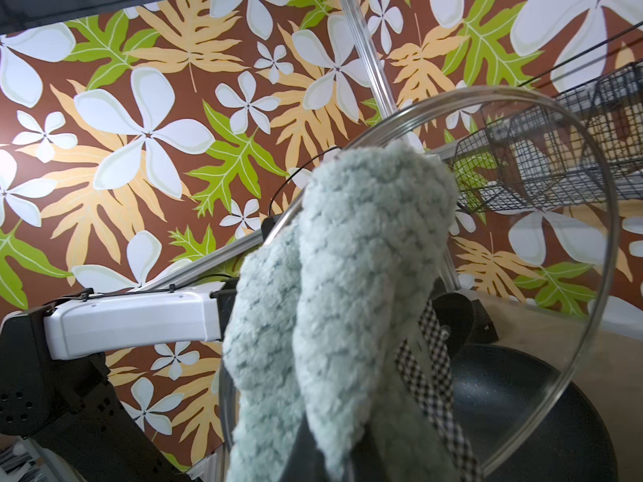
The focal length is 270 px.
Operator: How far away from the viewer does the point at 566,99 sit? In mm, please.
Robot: 394 millimetres.
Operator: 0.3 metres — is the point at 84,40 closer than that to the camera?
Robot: No.
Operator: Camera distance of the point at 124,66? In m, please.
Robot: 0.594 metres.
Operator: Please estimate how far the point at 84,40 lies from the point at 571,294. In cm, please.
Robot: 112.5 centimetres.
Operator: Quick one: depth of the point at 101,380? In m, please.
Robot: 0.352 metres.
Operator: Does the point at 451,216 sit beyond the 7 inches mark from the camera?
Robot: No.
